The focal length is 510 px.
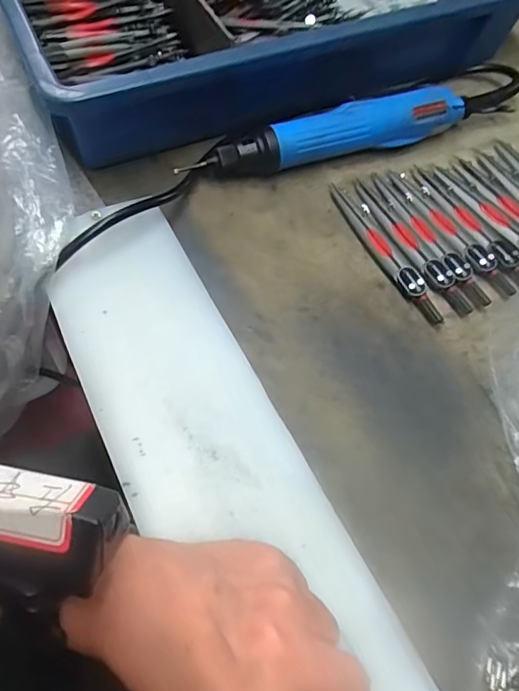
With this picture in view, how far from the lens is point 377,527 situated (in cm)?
28.5

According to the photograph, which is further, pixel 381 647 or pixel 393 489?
pixel 393 489

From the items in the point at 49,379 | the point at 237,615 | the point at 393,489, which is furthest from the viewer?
the point at 49,379

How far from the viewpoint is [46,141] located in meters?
0.331

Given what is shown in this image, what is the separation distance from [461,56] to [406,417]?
33.5cm

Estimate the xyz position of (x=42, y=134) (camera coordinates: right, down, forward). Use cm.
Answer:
(-14.8, -14.5, 33.4)

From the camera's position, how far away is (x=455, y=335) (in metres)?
0.343

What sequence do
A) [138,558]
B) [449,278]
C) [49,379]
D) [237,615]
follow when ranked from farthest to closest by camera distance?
[49,379] > [449,278] > [138,558] > [237,615]

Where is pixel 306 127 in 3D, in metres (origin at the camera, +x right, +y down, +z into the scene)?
(0.035, -0.163, 0.375)

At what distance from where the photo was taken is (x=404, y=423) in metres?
0.311

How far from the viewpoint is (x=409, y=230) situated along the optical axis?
14.46 inches

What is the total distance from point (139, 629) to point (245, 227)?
0.257m

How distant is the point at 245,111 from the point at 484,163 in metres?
0.195

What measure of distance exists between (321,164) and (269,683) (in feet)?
1.106

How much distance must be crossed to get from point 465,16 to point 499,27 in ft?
0.165

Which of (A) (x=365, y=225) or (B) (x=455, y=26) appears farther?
(B) (x=455, y=26)

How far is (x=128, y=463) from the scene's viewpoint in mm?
274

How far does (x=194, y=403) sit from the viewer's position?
0.294 metres

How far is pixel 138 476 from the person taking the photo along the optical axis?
10.72 inches

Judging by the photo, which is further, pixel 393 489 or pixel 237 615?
pixel 393 489

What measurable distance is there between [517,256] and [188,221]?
230 mm

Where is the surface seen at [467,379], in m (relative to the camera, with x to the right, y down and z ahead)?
(0.130, 0.021, 0.330)

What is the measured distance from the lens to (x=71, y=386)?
1.542 feet
